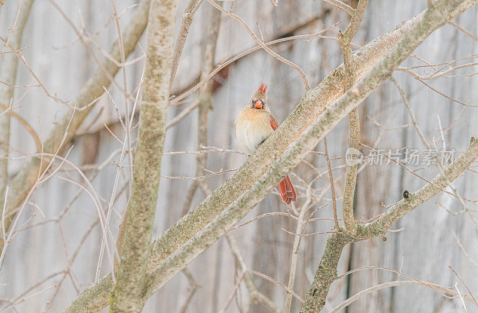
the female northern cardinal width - 0.3 feet
